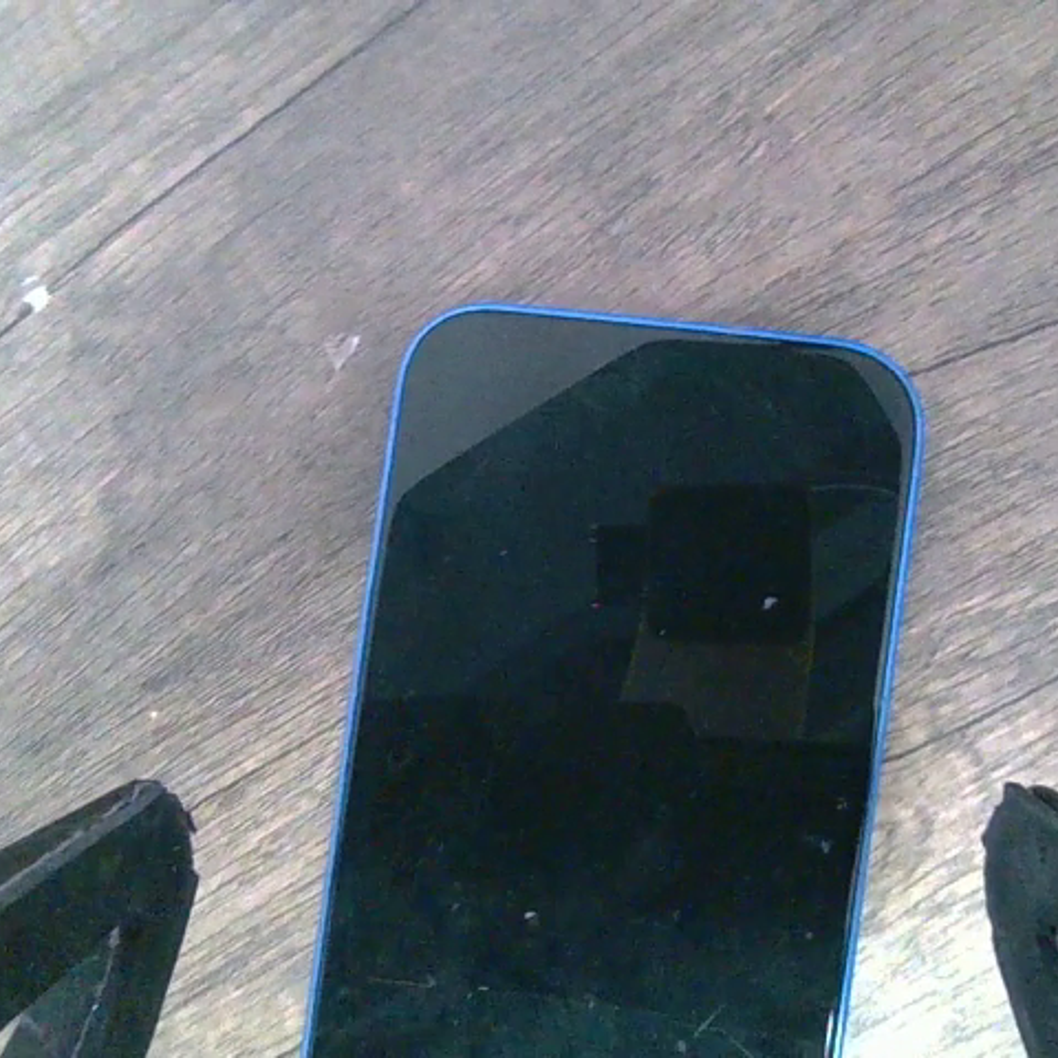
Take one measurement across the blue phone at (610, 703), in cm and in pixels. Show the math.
True size ≈ 7.1 cm
Edges: (359, 670), (881, 740)
Apparent size = √((881 - 359)² + (740 - 670)²) = 527 px
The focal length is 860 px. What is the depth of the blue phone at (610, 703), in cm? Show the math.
Depth = focal length × true size / apparent size = 860 × 7.1 / 527 = 11.6 cm
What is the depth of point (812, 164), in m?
0.12
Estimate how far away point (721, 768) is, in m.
0.11
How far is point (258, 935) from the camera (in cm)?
13.1
